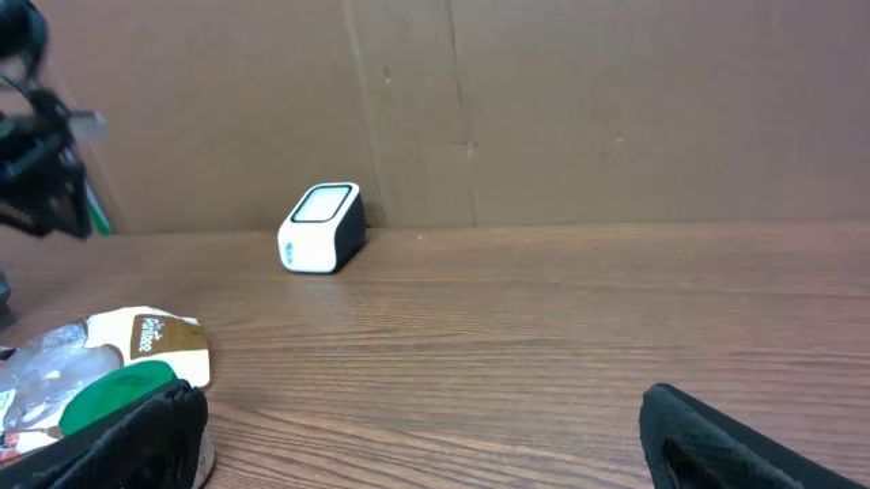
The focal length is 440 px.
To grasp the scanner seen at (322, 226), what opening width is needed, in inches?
about 4.7 inches

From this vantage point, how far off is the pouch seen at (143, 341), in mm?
about 408 millimeters

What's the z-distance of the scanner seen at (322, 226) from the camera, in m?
about 0.576 meters

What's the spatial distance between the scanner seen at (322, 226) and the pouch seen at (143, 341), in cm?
about 24.0 centimeters

